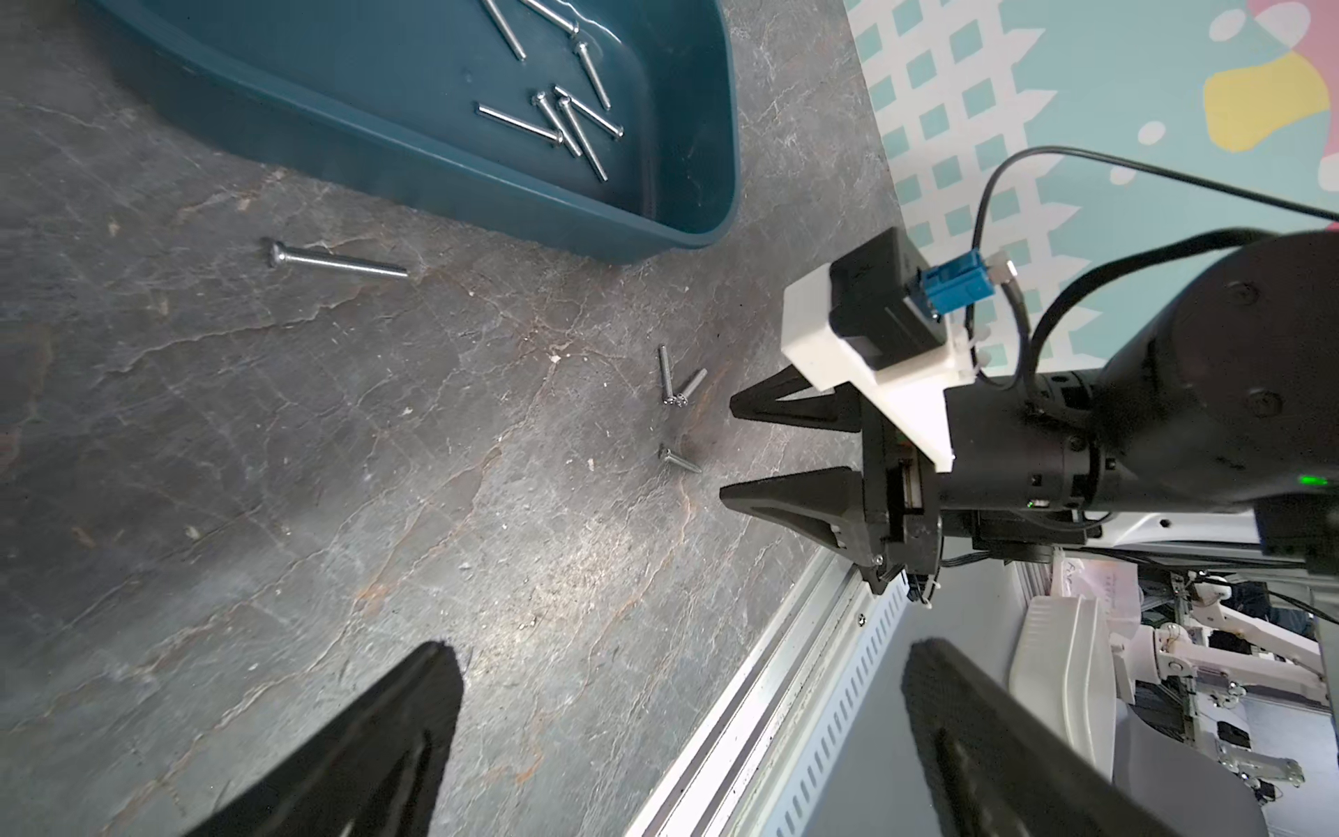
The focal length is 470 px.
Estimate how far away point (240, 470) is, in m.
0.154
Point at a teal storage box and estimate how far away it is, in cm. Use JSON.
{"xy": [434, 167], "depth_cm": 15.0}
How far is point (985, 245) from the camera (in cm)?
59.9
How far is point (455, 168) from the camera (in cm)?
15.0
